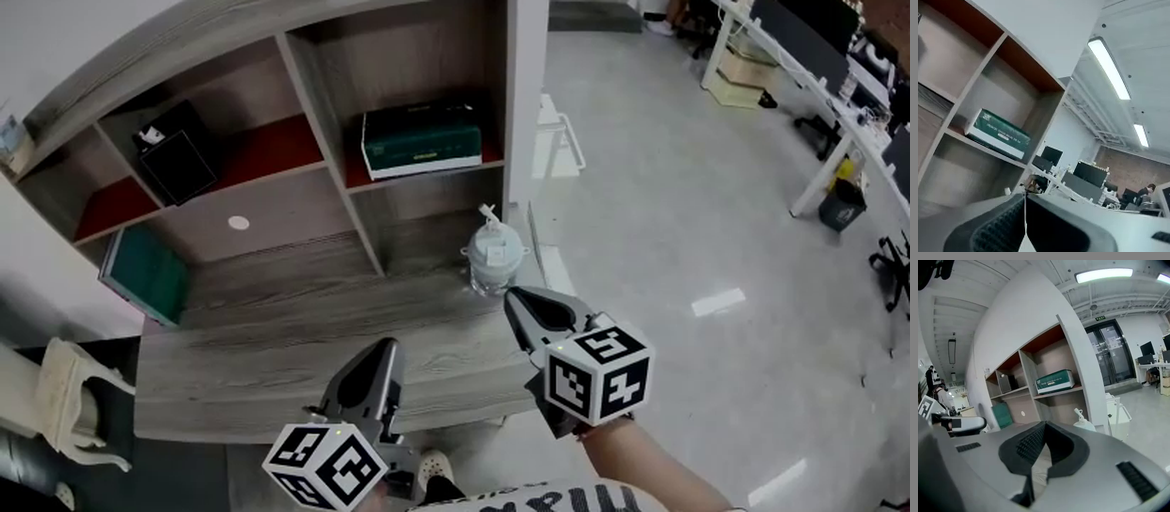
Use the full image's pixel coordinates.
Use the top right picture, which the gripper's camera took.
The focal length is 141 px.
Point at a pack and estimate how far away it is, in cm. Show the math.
Position in the image: (998, 134)
Edge pixels: (991, 149), (1006, 120)
Apparent span = √((1006 − 991)² + (149 − 120)²) = 33 px
Actual span ≈ 7.9 cm
Distance = focal length × actual span / apparent span = 141 × 7.9 / 33 = 33.8 cm
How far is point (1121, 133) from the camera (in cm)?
390.4
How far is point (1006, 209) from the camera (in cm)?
8.4
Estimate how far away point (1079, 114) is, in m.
4.03
